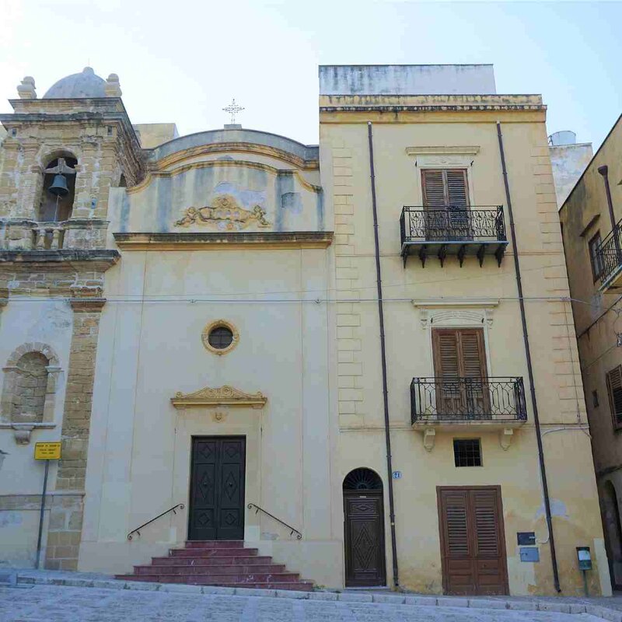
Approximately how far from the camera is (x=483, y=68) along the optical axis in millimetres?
22391

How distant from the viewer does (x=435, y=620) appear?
40.2 feet

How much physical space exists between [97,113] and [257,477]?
35.8 feet

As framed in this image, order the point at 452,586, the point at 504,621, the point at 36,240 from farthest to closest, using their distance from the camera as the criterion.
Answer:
the point at 36,240 > the point at 452,586 > the point at 504,621

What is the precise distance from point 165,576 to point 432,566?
5.98 meters

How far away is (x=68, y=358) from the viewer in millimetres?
18344

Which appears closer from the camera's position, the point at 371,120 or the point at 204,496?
the point at 204,496

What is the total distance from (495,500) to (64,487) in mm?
10163

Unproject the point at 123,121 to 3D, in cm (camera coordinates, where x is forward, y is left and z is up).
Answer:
(2048, 526, 531)

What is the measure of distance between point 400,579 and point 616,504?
6.47m

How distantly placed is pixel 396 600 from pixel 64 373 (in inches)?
382

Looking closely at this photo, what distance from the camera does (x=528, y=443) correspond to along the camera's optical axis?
17.5m

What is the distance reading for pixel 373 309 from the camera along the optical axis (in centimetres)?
1869

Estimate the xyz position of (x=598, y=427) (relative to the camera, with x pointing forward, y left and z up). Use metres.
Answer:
(19.88, -7.82, -3.16)

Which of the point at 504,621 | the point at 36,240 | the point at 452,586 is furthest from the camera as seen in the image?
the point at 36,240

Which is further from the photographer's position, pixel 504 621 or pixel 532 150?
pixel 532 150

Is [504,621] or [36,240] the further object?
[36,240]

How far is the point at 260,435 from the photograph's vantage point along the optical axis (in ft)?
58.2

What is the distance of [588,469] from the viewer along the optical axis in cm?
1736

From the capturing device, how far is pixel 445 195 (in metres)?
19.8

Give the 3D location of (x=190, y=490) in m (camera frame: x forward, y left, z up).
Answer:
(17.44, 2.89, -4.28)

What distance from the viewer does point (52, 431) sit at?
58.1ft

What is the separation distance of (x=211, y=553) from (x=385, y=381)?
5.74 m
